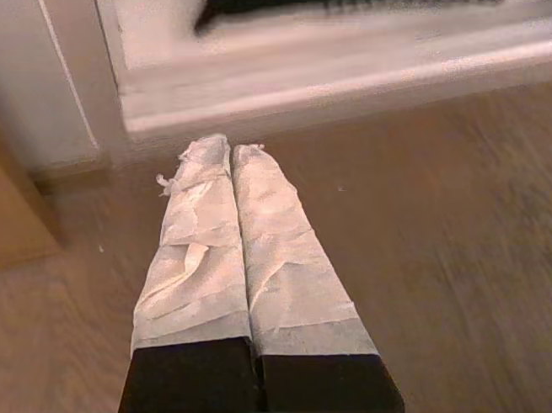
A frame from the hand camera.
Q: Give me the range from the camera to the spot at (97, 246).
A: 0.739m
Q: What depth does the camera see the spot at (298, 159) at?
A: 0.834m
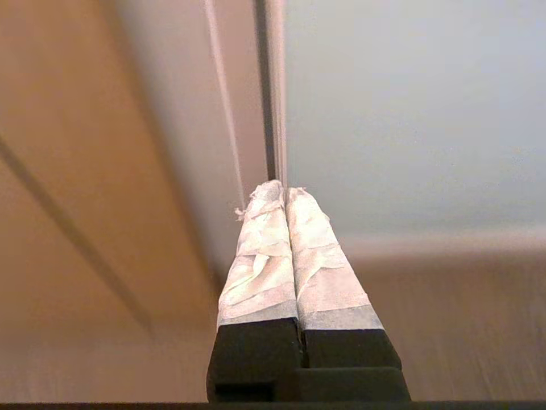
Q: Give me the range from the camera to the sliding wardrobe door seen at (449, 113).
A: 0.536m
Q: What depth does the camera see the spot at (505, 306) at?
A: 0.833m
